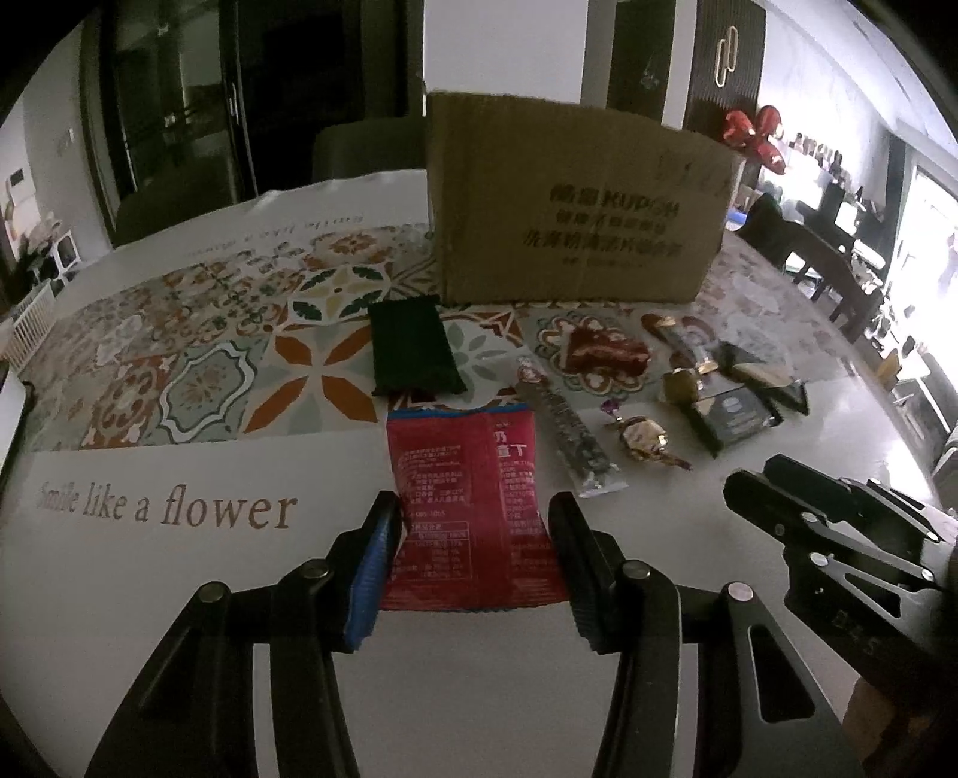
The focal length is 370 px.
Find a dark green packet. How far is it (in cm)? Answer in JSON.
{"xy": [411, 347], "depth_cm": 21.9}
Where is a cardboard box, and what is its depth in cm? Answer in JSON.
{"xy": [554, 201], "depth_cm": 20.1}
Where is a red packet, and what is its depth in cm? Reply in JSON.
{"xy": [477, 547], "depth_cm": 9.5}
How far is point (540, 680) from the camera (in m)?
0.11
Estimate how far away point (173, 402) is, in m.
0.19
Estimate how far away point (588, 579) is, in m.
0.07
